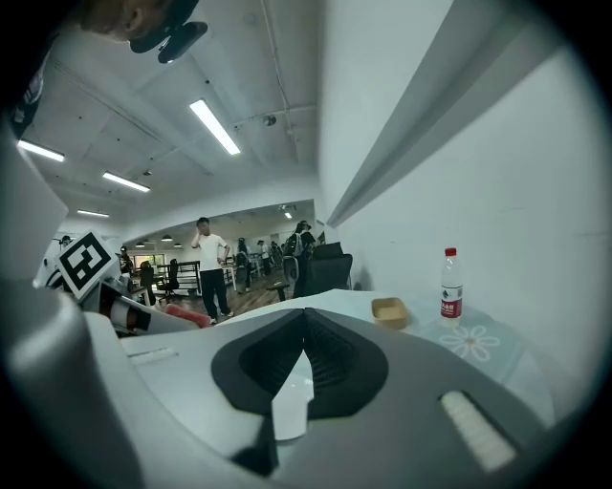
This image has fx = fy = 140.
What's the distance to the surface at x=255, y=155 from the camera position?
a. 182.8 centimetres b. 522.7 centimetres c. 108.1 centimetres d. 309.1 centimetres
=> d. 309.1 centimetres
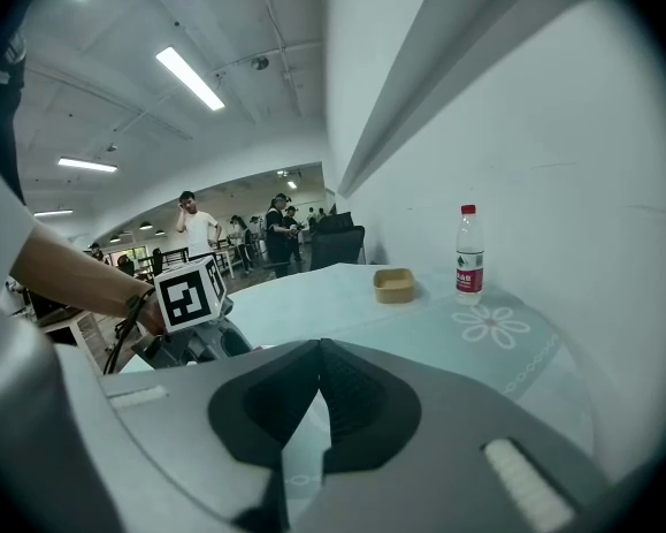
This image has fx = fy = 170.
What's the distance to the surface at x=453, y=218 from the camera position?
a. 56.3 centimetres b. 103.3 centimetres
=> a. 56.3 centimetres
